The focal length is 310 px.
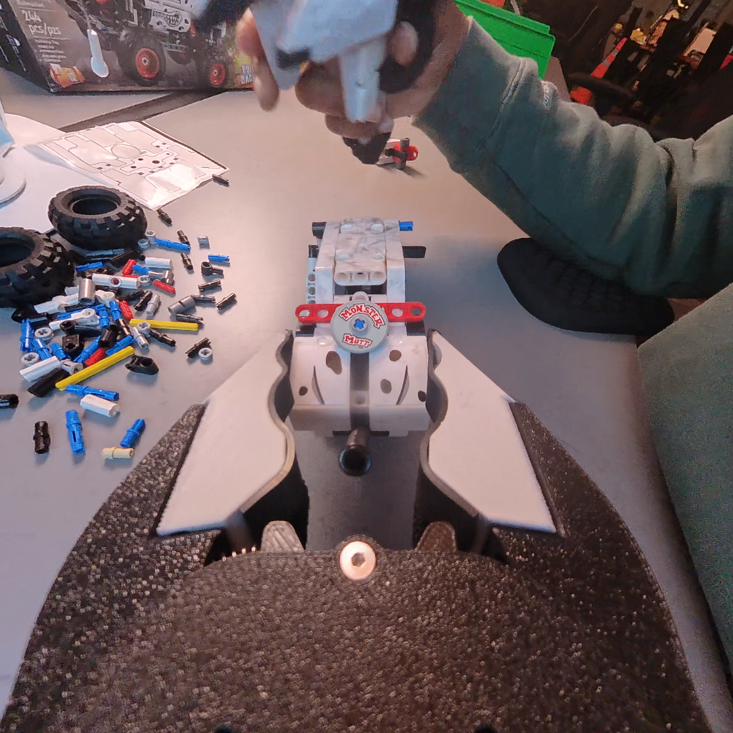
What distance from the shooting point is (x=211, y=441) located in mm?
79

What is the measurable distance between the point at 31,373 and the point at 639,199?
0.44m

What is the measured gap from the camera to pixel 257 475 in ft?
0.23

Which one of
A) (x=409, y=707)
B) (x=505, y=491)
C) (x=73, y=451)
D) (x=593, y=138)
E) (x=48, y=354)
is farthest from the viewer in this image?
(x=593, y=138)

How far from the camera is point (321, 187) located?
1.140 feet

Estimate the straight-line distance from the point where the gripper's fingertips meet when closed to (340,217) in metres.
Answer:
0.22

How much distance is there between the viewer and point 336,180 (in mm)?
364

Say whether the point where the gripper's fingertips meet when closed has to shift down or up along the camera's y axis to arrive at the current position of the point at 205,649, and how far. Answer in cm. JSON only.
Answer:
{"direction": "down", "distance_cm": 5.4}

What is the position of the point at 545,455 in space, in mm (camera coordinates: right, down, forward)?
(44, 22, 76)

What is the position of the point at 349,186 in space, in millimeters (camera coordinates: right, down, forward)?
(-20, -211, 362)

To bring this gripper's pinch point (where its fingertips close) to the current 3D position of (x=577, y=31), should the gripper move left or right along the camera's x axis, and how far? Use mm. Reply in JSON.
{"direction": "right", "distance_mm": 1568}

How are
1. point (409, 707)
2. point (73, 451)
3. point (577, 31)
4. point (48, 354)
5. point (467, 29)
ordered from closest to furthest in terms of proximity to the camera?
point (409, 707), point (73, 451), point (48, 354), point (467, 29), point (577, 31)

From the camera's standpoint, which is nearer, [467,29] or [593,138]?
[467,29]

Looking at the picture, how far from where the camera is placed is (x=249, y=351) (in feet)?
0.69

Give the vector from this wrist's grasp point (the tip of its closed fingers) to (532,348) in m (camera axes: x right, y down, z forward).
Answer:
(0.145, -0.001, 0.116)

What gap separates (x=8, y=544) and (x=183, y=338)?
123mm

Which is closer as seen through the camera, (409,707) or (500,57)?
(409,707)

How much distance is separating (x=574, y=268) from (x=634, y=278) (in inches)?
2.04

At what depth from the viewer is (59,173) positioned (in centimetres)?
26.3

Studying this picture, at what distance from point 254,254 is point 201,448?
0.23m

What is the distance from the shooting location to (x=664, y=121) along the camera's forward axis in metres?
1.04

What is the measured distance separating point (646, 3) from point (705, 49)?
1718mm

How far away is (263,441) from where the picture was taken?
7.9 centimetres

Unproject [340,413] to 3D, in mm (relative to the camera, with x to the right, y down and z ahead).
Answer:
(-10, 18, 119)

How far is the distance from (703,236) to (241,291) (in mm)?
385

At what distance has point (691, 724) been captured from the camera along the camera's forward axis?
4.0cm

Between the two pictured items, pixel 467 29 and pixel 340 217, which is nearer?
pixel 467 29
